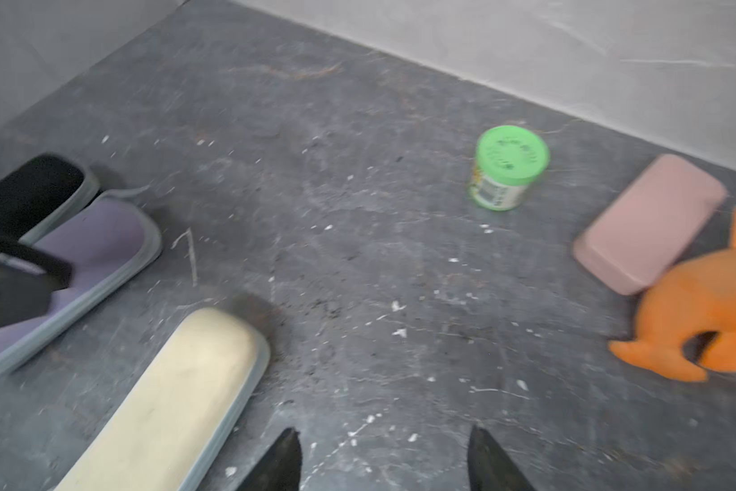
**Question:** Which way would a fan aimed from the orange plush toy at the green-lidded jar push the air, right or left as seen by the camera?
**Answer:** left

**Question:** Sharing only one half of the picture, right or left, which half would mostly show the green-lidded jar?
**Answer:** right

